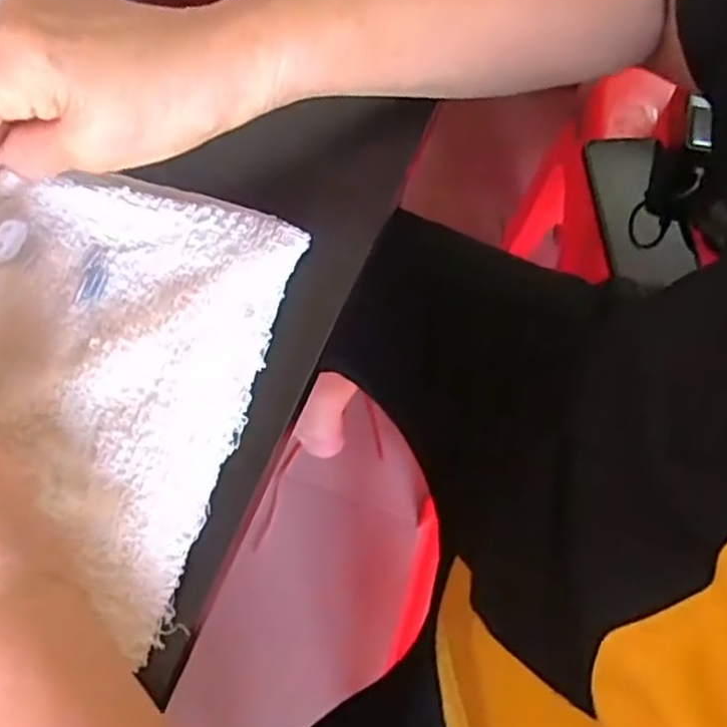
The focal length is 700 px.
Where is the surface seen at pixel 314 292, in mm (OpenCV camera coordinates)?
(-22, -33, 313)

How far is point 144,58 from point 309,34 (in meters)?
0.07

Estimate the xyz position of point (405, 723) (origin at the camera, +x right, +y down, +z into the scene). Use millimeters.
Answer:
(29, 252, 526)

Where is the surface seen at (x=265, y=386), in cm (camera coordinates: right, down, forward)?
(-4.2, 0.8, 29.5)

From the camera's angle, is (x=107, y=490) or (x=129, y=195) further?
(x=129, y=195)

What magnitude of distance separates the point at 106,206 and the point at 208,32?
0.10 m

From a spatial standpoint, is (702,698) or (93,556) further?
(93,556)

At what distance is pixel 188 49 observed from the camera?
0.25 m

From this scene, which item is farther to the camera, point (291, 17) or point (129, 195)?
point (129, 195)

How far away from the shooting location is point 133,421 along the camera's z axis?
0.27 m

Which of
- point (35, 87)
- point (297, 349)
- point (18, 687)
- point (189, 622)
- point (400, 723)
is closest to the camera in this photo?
point (18, 687)

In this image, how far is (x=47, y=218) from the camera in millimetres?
311

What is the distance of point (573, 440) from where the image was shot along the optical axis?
477 millimetres

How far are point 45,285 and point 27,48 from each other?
0.11m

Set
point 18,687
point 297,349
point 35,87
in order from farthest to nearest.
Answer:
point 297,349 → point 35,87 → point 18,687

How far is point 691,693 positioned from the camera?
19.9cm

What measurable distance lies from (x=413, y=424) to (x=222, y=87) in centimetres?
34.7

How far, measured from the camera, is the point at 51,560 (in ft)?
0.75

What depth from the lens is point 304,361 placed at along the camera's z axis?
0.31 meters

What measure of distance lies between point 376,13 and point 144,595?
0.796ft

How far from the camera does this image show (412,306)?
537 mm

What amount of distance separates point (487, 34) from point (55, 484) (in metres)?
0.26

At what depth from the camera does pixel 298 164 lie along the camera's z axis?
0.38 meters
